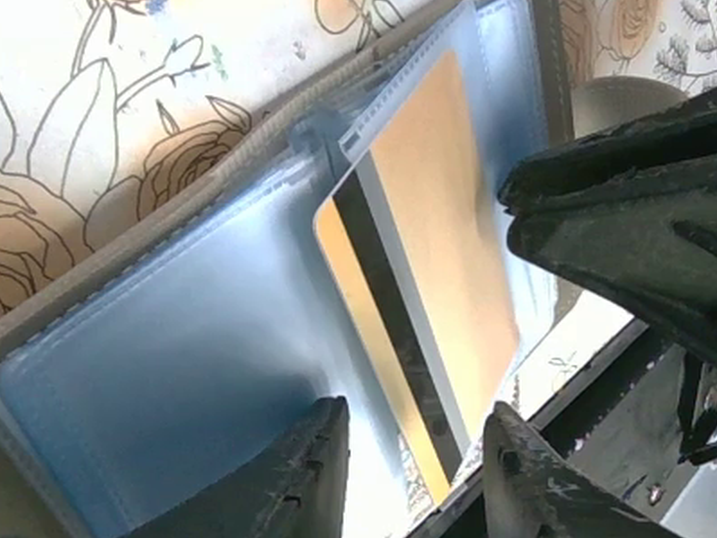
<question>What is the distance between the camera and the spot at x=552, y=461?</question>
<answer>It's about 10.8 cm away.</answer>
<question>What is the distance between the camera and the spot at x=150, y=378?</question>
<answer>It's about 11.4 cm away.</answer>
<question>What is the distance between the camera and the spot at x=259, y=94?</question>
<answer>It's about 13.1 cm away.</answer>
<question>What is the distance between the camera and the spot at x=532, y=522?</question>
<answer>It's about 8.5 cm away.</answer>
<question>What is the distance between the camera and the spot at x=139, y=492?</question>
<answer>It's about 11.7 cm away.</answer>
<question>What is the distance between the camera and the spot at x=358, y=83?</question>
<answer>It's about 14.1 cm away.</answer>
